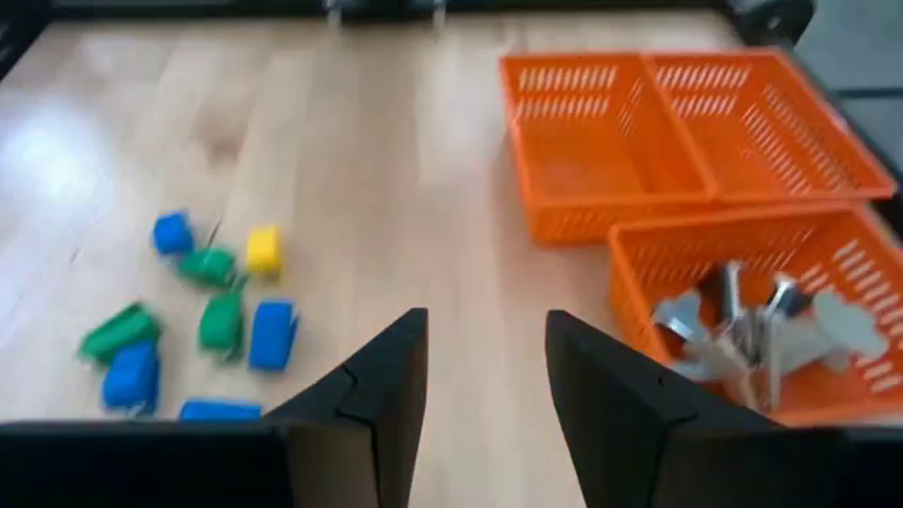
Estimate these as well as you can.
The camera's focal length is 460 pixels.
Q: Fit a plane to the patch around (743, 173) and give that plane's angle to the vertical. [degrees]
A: 88
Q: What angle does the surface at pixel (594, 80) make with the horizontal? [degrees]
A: 78
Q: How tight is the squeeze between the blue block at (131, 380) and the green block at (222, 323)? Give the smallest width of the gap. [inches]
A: 1
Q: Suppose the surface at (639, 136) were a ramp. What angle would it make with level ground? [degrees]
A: 84
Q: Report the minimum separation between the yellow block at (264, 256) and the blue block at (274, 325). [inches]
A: 1
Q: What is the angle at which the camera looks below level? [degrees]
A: 55
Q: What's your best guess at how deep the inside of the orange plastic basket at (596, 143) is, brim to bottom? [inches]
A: 2
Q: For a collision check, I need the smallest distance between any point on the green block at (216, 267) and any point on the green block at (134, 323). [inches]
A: 1
